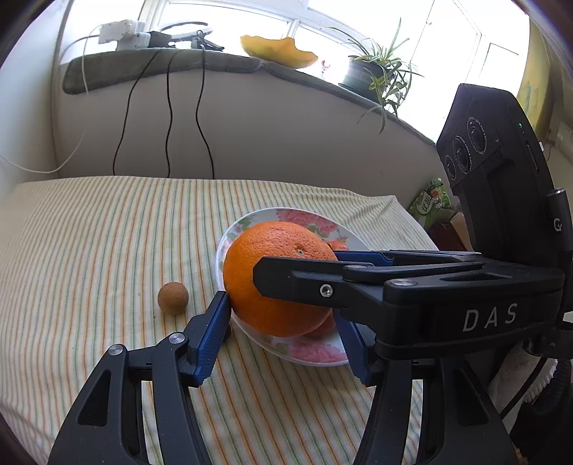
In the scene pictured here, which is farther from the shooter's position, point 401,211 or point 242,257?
point 401,211

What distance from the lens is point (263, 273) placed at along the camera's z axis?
9.2 centimetres

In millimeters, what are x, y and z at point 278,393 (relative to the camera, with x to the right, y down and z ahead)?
(-3, 115, 132)

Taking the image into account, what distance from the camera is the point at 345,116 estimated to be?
0.450m

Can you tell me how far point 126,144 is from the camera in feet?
1.062

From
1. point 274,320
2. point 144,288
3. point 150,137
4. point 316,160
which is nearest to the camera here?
point 274,320

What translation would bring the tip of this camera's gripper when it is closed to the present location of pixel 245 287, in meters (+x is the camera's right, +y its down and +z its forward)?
(-0.017, -0.011, -0.027)

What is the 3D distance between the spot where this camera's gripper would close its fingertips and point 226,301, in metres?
0.037

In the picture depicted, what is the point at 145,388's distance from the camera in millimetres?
102

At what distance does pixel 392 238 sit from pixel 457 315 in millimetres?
339

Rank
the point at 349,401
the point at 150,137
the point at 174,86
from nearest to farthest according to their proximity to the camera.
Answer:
the point at 349,401 → the point at 174,86 → the point at 150,137

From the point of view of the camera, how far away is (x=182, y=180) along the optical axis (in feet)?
0.927

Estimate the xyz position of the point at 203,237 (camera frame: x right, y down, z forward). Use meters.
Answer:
(-0.084, 0.001, 0.223)

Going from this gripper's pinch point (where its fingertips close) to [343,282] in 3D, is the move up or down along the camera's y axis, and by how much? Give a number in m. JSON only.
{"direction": "up", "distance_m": 0.021}

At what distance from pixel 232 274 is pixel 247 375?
0.087 meters

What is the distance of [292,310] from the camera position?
0.100m

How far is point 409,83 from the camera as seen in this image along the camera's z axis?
40.1cm

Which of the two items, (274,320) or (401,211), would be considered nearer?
(274,320)

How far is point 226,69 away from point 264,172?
0.862 feet

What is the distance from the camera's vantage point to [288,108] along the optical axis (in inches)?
15.95

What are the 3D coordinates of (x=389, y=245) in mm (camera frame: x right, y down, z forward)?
(174, 14, 326)

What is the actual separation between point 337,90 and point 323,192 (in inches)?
10.07

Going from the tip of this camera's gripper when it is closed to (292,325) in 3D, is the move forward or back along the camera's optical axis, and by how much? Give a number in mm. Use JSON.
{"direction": "back", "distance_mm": 27}

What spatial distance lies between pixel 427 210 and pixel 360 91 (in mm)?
518

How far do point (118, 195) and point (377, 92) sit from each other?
19.20 inches

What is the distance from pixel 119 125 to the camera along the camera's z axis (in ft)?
0.959

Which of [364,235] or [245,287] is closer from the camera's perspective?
[245,287]
